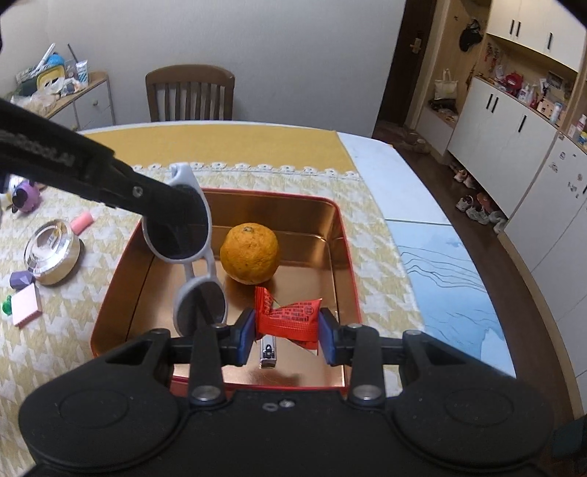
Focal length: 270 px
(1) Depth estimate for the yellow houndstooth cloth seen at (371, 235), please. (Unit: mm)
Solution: 331
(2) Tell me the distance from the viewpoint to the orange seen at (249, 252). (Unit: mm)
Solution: 217
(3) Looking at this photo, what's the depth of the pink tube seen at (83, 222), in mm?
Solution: 277
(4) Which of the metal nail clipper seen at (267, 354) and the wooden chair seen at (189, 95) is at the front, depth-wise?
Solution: metal nail clipper
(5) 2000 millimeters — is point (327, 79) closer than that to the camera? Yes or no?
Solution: Yes
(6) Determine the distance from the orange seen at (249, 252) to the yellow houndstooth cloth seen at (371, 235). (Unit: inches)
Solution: 7.0
